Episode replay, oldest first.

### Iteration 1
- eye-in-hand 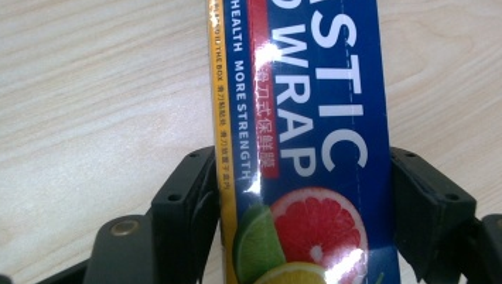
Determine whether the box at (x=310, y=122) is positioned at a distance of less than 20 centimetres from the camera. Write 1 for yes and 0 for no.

1

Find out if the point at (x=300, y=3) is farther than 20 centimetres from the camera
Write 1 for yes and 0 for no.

0

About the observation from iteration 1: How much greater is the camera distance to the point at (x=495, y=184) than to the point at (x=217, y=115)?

6.2 centimetres


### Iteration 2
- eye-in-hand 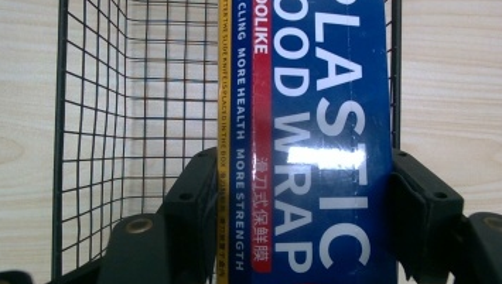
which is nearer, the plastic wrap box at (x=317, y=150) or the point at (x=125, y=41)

The plastic wrap box at (x=317, y=150)

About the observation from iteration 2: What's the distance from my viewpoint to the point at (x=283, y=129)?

8.0 centimetres

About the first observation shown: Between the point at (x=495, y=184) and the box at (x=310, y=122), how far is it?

13.1 centimetres

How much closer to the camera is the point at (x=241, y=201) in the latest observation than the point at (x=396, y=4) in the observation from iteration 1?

7.0 centimetres

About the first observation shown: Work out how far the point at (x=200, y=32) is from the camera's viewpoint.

13.7 centimetres

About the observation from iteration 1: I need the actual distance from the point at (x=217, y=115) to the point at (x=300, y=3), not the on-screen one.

3.8 centimetres

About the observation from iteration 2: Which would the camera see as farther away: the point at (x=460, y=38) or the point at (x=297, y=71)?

The point at (x=460, y=38)

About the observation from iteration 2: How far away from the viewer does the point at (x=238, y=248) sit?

7.6 centimetres

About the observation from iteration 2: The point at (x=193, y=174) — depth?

8.1 centimetres

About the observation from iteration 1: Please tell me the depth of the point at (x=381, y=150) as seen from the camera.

8.2 centimetres

